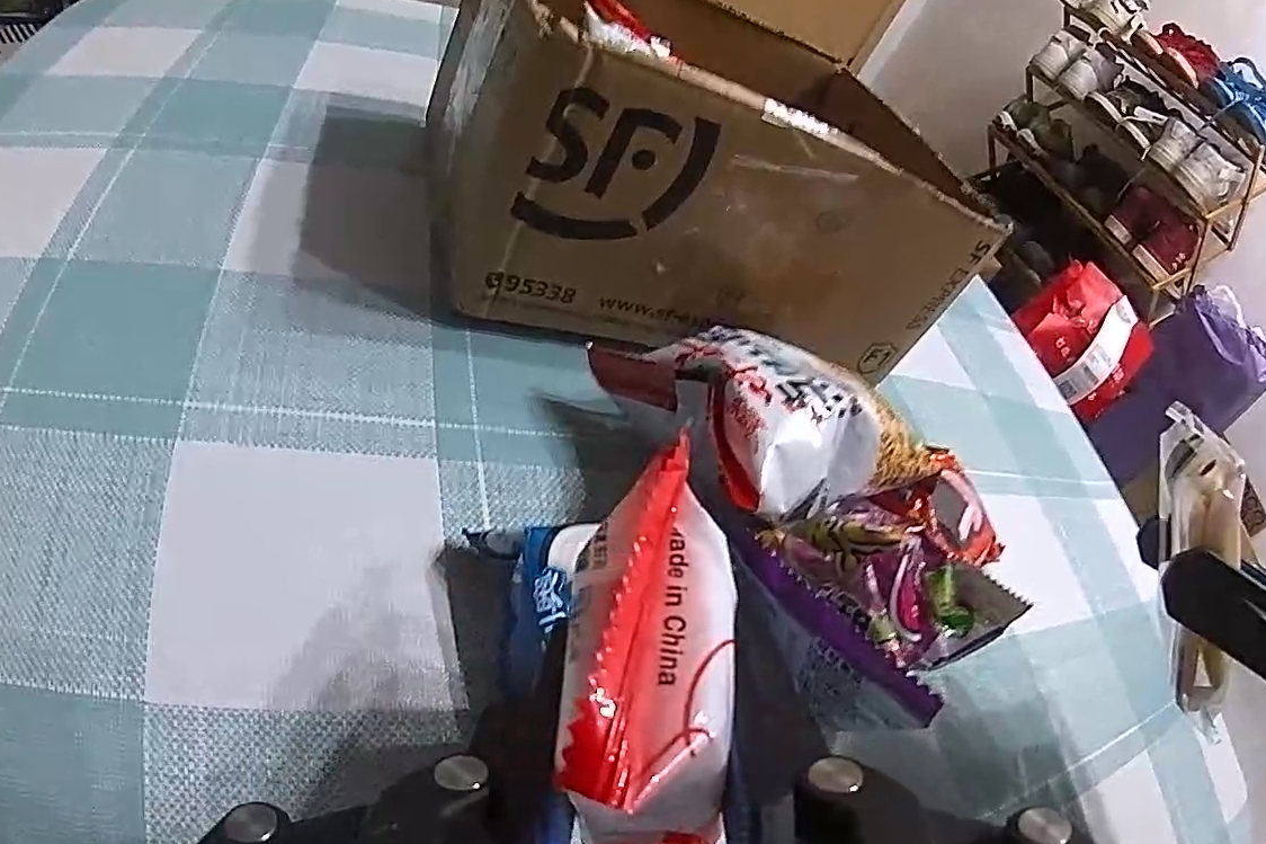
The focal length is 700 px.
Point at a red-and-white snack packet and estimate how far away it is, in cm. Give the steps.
Position in the image: (652, 658)
Opposite edges: (564, 662), (734, 680)
Size in pixels = √((734 - 564)² + (680 - 662)²) = 171 px
Actual size ≈ 2.2 cm
Distance from the camera = focal length × actual size / size in pixels = 700 × 2.2 / 171 = 9.0 cm
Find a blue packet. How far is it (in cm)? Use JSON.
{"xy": [540, 596], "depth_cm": 15.2}
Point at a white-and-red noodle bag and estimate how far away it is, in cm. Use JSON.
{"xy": [782, 422], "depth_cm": 18.1}
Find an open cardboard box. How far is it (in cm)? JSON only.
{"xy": [669, 207], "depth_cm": 20.6}
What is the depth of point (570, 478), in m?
0.211
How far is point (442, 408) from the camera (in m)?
0.206
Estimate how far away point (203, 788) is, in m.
0.115
